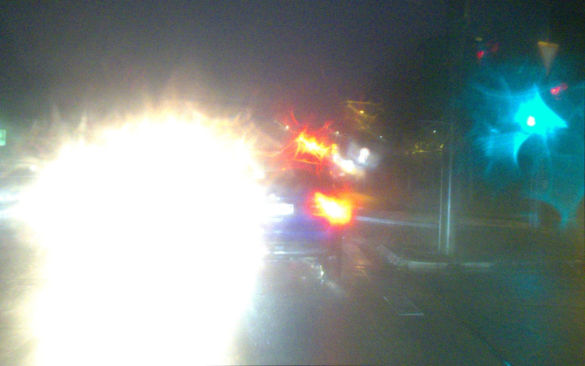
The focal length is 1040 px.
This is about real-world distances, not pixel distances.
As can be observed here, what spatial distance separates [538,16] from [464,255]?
9957mm

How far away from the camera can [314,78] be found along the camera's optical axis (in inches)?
485

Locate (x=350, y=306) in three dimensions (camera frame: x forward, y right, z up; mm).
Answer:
(12144, 699, -1470)

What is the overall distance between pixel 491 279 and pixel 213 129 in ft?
14.0

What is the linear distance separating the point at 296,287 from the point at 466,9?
20.8 feet

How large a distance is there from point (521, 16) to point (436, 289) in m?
13.4

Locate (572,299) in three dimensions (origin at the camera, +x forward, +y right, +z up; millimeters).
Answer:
(11842, 3193, -1356)

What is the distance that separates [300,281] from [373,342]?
343cm

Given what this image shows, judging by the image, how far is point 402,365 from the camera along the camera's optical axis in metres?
8.00

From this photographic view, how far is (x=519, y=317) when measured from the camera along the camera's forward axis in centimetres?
1038

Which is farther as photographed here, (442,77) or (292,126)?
(442,77)

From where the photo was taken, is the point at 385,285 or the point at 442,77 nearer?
the point at 385,285

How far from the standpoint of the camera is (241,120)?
1227 centimetres

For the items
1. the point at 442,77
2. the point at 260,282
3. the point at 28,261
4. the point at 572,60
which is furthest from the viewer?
the point at 572,60

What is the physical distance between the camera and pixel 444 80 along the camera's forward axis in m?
16.8

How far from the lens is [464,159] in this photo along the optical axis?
656 inches

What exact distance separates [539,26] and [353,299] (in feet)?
47.6

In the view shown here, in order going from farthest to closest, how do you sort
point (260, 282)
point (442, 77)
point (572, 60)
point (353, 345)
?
point (572, 60) > point (442, 77) > point (260, 282) > point (353, 345)

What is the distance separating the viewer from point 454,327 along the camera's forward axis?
9742 mm

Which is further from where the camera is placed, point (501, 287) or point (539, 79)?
point (539, 79)

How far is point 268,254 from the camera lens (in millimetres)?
12343

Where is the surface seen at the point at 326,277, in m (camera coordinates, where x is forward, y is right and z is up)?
(12.31, 0.42, -1.14)

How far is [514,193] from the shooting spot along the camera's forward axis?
144 ft
